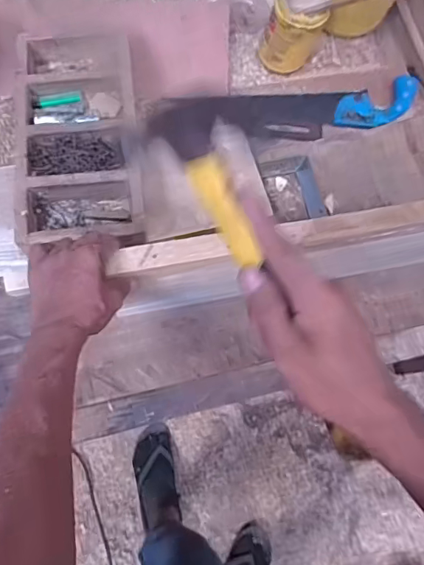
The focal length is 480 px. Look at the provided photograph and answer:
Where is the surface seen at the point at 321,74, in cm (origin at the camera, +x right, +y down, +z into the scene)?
(20.3, -39.3, 89.6)

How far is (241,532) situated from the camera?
4.425ft

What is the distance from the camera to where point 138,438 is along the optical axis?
1.371 m

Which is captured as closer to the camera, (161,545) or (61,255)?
(61,255)

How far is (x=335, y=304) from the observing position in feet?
1.105

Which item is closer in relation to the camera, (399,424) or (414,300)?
(399,424)

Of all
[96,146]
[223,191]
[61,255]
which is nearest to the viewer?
[223,191]

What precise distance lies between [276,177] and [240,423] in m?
0.847

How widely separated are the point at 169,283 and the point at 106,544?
95.8cm

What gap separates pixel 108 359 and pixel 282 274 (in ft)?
1.455

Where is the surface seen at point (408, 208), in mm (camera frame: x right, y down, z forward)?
(242, -95, 617)

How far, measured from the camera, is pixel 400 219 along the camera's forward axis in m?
0.621

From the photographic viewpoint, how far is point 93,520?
127.9cm

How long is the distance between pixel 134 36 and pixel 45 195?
1.150 ft

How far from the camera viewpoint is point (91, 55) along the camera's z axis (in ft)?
2.507

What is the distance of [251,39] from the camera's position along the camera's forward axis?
35.57 inches

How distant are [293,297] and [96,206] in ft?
1.504

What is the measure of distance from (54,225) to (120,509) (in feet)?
3.042

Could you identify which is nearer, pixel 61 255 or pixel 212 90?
pixel 61 255

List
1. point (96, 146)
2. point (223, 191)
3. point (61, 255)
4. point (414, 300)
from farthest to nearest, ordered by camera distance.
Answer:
1. point (414, 300)
2. point (96, 146)
3. point (61, 255)
4. point (223, 191)

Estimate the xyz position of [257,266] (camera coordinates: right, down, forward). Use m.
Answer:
(0.032, -0.013, 0.354)

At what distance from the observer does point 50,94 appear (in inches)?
28.16

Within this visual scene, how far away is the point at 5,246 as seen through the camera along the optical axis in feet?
2.299
